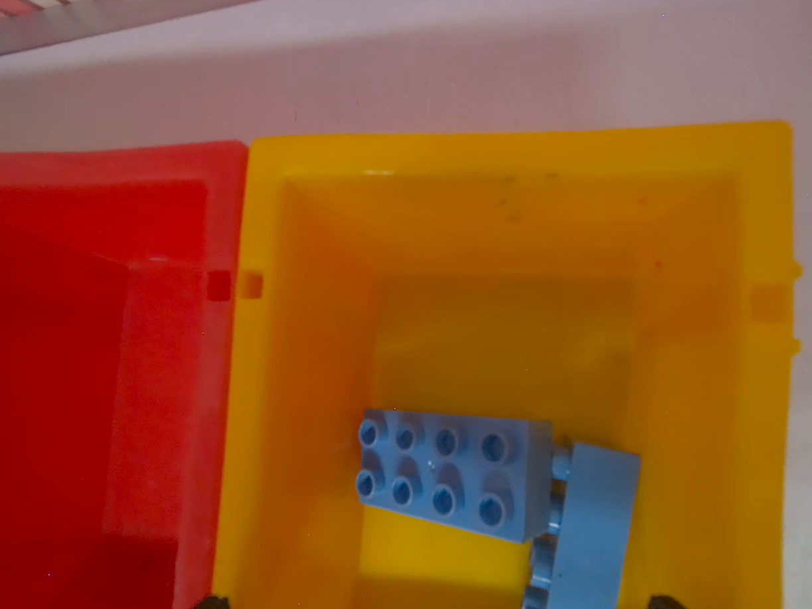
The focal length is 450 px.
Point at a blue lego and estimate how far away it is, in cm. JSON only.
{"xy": [459, 472], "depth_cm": 13.5}
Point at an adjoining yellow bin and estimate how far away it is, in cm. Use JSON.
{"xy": [560, 278], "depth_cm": 16.6}
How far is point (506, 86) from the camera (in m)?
0.181
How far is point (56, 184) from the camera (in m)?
0.126
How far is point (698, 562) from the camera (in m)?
0.100
